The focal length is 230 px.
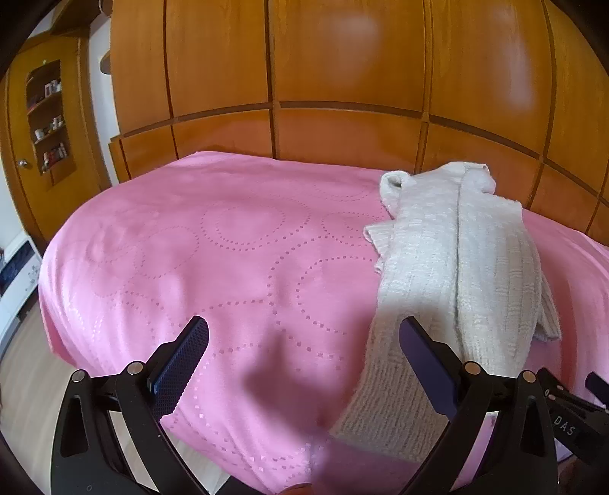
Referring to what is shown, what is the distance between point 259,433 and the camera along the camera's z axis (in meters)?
0.125

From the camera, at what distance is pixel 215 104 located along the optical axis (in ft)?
1.785

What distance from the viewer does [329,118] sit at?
493 mm

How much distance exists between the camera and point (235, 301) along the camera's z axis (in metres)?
0.208

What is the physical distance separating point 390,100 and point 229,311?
1.712 ft

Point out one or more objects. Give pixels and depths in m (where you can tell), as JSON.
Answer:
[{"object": "wooden door", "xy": [23, 164]}, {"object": "cream knitted garment", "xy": [453, 267], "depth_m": 0.180}, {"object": "shelf niche", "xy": [50, 118]}, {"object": "pink bedspread", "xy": [213, 251], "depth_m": 0.262}]

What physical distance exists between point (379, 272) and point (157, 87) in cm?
88.3

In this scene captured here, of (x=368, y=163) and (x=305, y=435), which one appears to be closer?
(x=305, y=435)

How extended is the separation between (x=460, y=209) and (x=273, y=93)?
50.9 centimetres

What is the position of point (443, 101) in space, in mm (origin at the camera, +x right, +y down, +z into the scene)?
(311, -336, 373)

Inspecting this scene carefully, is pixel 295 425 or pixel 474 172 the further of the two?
pixel 474 172

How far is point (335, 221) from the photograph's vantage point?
0.306 m

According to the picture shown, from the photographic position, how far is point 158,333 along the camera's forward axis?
0.584 ft

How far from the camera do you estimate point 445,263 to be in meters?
0.181

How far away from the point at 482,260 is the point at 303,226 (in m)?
0.211

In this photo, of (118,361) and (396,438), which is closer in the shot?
(396,438)

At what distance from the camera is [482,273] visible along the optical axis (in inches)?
6.66

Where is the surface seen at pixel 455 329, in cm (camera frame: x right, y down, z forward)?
(12.1, 6.1, 15.2)
